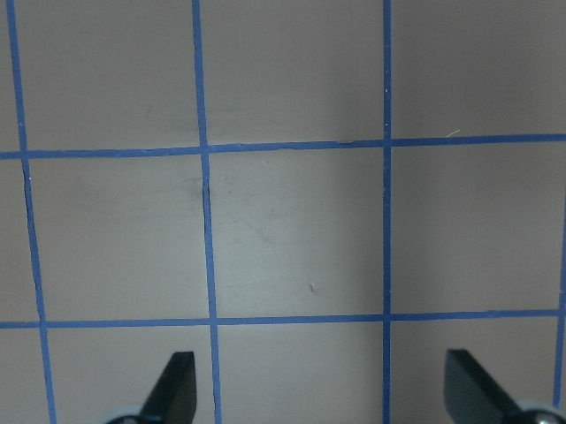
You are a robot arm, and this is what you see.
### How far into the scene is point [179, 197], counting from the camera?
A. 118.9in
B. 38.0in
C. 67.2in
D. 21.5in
D

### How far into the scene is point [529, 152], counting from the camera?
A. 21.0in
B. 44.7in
A

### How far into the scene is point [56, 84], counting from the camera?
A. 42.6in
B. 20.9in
B

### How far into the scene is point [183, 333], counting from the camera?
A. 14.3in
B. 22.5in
B

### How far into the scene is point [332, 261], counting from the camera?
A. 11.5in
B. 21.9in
B

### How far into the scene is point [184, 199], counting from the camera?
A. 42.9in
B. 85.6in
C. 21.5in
C

